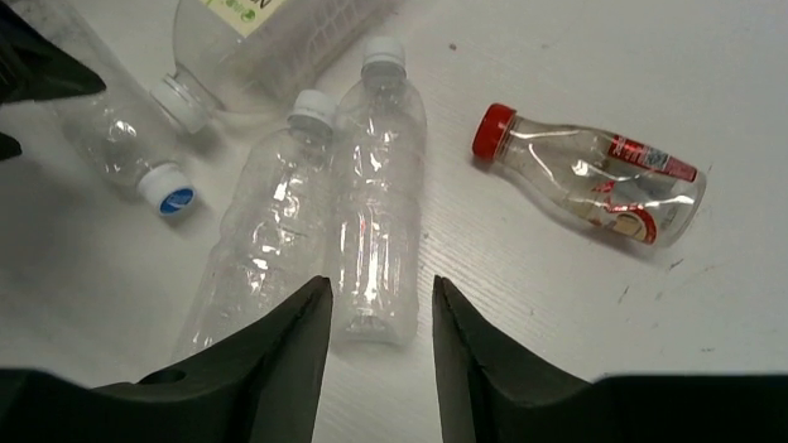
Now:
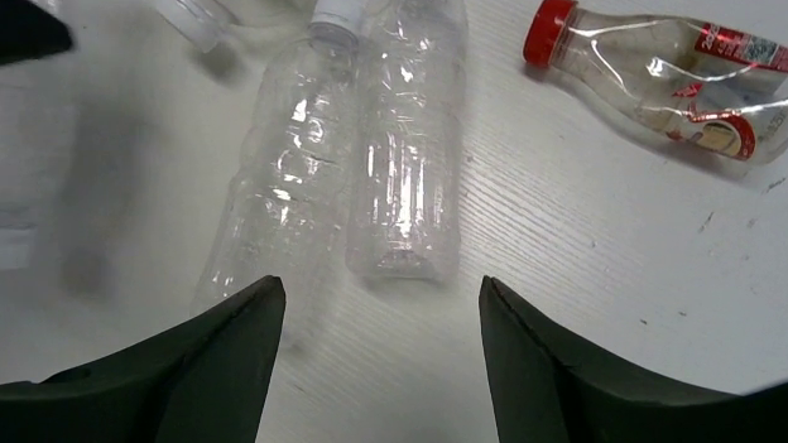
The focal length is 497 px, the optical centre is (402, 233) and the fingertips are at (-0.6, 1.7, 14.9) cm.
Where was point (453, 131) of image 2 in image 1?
[413, 213]
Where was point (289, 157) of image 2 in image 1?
[264, 228]
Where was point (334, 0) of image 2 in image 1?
[312, 97]
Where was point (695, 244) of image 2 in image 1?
[615, 313]
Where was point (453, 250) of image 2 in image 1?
[412, 317]
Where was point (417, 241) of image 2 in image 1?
[381, 308]
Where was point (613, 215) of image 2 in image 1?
[547, 287]
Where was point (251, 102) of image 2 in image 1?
[234, 181]
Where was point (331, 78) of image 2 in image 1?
[307, 163]
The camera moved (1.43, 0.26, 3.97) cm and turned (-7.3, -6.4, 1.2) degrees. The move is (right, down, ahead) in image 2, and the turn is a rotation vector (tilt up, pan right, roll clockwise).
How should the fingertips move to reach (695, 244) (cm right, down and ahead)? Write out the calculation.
Match in image 1: (615, 313)
Lens distortion: small, but there's too little parallax to triangulate reliably
Depth ≈ 28.4 cm
Right of the camera ≈ 17.0 cm
Down from the camera ≈ 0.6 cm
From the fingertips = (right, down, depth) - fingertips = (17.0, 0.6, 28.4) - (-0.6, 1.7, 14.9) = (17.6, -1.1, 13.5) cm
Is that point where the fingertips would close? no
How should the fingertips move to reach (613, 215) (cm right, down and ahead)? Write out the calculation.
Match in image 1: (547, 287)
Lens distortion: small
Without the rotation = (547, 287) rotated by (7.3, 6.4, -1.2) degrees = (609, 221)
Shift in y = 221 - 215 = 6 px, too small to triangulate
Depth ≈ 29.3 cm
Right of the camera = (x - centre x) × depth / focal length = (613 - 402) × 29.3 / 497 = 12.4 cm
Down from the camera = (y - centre y) × depth / focal length = (215 - 233) × 29.3 / 497 = -1.1 cm
From the fingertips = (right, down, depth) - fingertips = (12.4, -1.1, 29.3) - (-0.6, 1.7, 14.9) = (13.0, -2.8, 14.4) cm
Is that point where the fingertips would close? no
